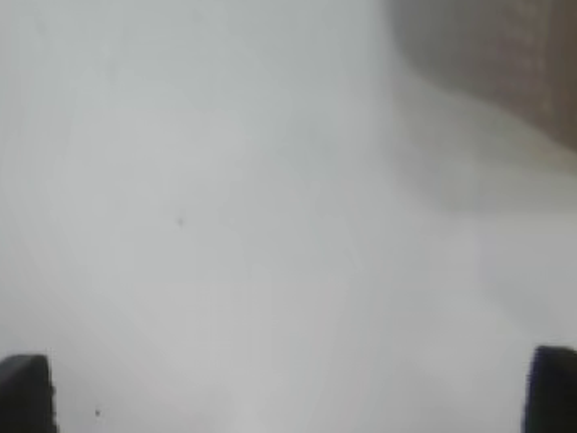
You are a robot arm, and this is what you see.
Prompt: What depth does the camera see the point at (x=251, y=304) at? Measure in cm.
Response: 36.2 cm

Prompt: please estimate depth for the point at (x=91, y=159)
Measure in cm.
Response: 34.9 cm

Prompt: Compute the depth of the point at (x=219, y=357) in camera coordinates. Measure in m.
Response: 0.365 m

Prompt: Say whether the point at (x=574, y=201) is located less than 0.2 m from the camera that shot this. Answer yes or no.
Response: no

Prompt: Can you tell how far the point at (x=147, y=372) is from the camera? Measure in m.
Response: 0.364 m

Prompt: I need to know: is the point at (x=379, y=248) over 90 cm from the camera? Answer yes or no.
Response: no

